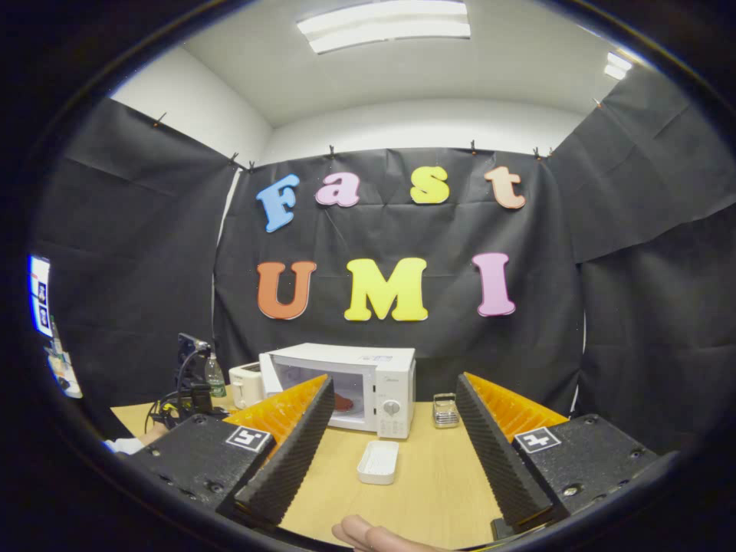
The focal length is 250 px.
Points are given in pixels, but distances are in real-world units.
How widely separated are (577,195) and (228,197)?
6.064 ft

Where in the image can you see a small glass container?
(445, 410)

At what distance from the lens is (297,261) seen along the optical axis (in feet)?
3.725

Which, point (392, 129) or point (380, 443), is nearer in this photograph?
point (380, 443)

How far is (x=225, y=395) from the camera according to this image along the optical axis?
589 mm

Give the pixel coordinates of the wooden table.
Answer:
(425,475)

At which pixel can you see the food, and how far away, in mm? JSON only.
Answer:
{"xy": [343, 401], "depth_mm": 666}

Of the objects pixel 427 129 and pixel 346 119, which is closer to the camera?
pixel 427 129

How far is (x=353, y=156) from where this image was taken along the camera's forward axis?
4.088 ft

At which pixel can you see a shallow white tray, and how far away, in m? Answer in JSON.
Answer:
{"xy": [379, 462], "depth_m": 0.367}

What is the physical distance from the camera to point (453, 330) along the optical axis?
0.932 m

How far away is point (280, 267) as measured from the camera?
1116 millimetres

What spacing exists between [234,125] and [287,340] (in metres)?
2.128

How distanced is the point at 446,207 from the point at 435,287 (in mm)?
433

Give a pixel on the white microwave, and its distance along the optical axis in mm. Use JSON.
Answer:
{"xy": [386, 379], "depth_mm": 536}

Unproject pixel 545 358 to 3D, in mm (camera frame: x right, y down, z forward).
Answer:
(748, 399, 785)

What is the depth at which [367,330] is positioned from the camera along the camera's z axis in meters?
1.028

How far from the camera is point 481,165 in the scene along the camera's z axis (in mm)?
1073

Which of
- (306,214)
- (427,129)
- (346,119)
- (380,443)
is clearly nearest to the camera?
(380,443)

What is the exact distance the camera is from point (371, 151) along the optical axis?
1230mm

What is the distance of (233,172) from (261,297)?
0.940m

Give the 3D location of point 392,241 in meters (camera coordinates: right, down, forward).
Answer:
(0.112, -0.181, 1.102)
